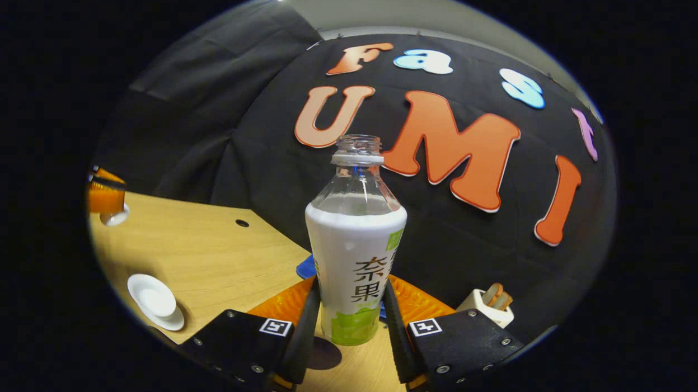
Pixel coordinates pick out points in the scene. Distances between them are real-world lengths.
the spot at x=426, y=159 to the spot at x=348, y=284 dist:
40.2 centimeters.
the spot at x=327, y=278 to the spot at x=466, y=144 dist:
45.6 centimeters.
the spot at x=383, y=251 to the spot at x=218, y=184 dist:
93.2 centimeters.
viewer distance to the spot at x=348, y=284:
8.6 centimeters.
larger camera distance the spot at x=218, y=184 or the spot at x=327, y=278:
The spot at x=218, y=184.
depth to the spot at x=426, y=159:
40.3 centimeters.
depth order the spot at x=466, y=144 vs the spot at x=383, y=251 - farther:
The spot at x=466, y=144.
